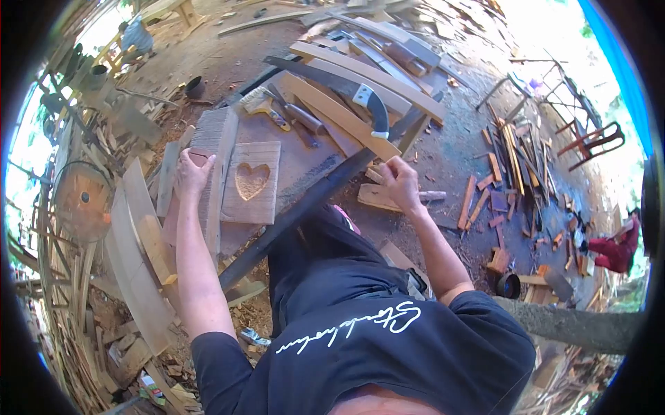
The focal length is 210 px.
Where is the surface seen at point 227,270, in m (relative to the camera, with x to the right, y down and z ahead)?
(-0.280, 0.167, 0.503)

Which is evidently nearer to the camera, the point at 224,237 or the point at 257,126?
the point at 224,237

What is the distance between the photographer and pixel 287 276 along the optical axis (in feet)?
1.682

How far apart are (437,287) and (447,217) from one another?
3.062ft

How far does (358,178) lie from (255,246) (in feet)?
2.783

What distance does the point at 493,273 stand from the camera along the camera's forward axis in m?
1.083

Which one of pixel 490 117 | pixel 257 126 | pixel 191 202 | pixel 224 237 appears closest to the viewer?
pixel 191 202

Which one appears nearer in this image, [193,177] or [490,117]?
[193,177]

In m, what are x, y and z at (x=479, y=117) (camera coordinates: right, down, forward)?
(1.198, -0.741, 1.321)

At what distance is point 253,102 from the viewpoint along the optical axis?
22.38 inches

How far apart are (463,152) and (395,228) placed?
748 millimetres

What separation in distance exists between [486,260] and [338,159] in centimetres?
120.7

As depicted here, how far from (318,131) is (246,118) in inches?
9.33

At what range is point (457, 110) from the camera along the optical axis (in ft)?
4.431

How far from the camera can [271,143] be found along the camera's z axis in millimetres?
538

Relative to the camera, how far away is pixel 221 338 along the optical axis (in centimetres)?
22.4

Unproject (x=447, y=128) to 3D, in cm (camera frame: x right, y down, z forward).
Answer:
(82.8, -57.6, 130.5)

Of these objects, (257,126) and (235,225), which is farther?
(257,126)

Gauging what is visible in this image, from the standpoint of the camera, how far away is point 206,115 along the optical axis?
0.498m

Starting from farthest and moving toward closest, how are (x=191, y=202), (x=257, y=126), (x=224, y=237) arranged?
(x=257, y=126), (x=224, y=237), (x=191, y=202)

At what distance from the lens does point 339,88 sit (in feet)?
1.686

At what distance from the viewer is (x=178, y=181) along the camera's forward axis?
0.374 m

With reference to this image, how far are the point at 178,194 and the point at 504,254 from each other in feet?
5.425
